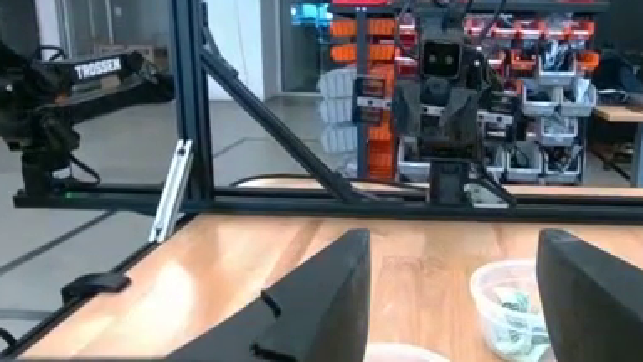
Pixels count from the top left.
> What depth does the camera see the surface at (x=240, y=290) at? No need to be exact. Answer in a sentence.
In this image, the depth of the surface at (x=240, y=290) is roughly 57 centimeters.
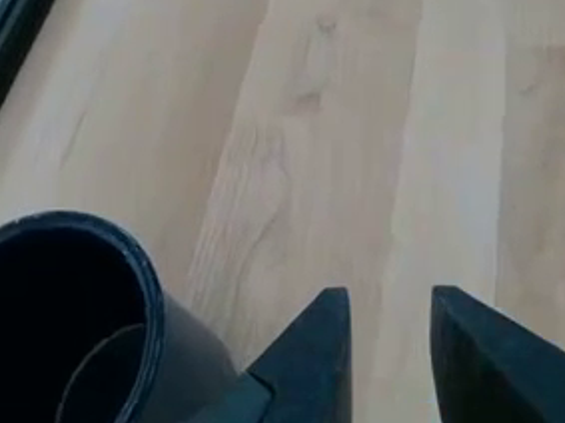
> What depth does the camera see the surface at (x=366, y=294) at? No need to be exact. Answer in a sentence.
In this image, the depth of the surface at (x=366, y=294) is roughly 28 centimeters.
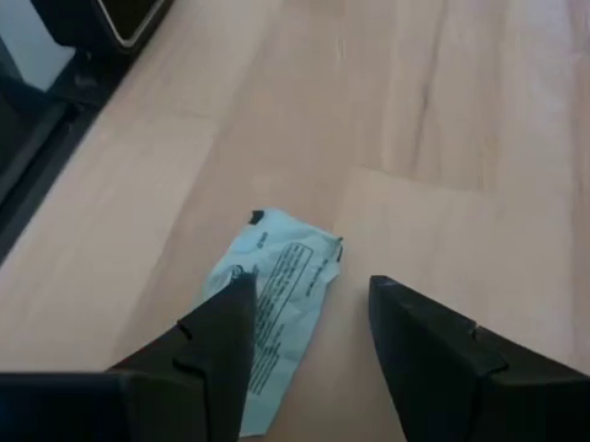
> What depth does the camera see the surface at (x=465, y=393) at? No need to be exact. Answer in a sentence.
In this image, the depth of the surface at (x=465, y=393) is roughly 6 centimeters.
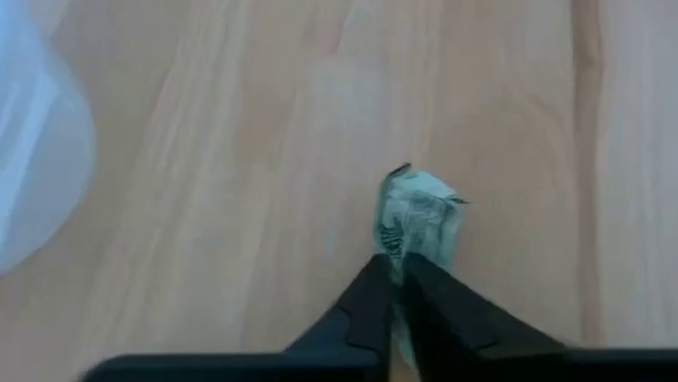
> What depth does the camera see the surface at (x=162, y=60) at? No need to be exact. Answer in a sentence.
In this image, the depth of the surface at (x=162, y=60) is roughly 14 centimeters.
